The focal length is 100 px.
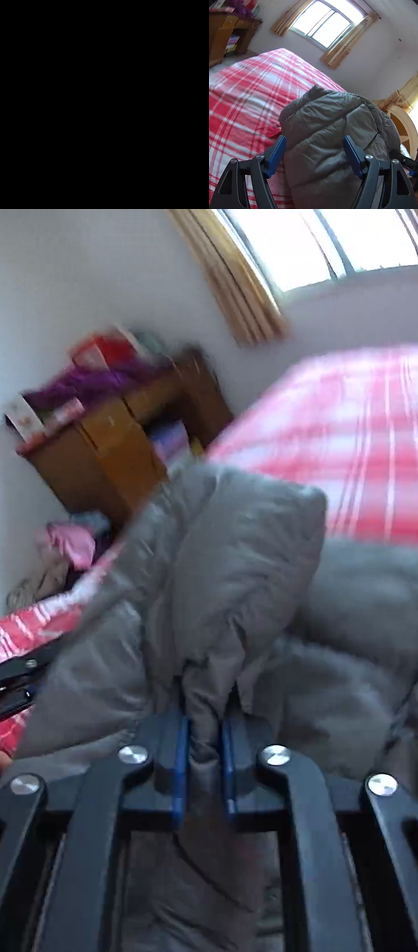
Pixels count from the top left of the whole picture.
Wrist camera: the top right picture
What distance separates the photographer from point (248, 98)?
0.214 metres

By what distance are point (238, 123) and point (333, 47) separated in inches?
81.72

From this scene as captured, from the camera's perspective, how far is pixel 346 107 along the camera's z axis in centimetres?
14.6

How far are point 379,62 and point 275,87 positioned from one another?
8.719 ft

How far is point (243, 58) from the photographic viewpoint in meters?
1.358

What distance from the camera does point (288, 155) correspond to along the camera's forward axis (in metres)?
0.133

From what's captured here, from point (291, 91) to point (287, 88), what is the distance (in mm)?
22

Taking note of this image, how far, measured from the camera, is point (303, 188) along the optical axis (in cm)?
9.9

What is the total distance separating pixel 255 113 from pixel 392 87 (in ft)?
7.804

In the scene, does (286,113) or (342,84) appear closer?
(286,113)

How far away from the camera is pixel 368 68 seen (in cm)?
208.1

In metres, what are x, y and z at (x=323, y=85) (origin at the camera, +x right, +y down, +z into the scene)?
(0.079, -0.154, 0.804)

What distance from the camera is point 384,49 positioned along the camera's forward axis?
5.705 feet

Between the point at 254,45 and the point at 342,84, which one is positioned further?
the point at 342,84

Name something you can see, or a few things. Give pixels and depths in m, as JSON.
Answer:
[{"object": "grey puffer jacket", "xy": [329, 128], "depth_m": 0.134}]

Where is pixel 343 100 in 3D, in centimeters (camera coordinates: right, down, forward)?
(4.8, -0.6, 15.3)

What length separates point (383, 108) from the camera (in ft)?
5.084

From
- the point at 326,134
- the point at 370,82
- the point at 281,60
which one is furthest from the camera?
the point at 370,82
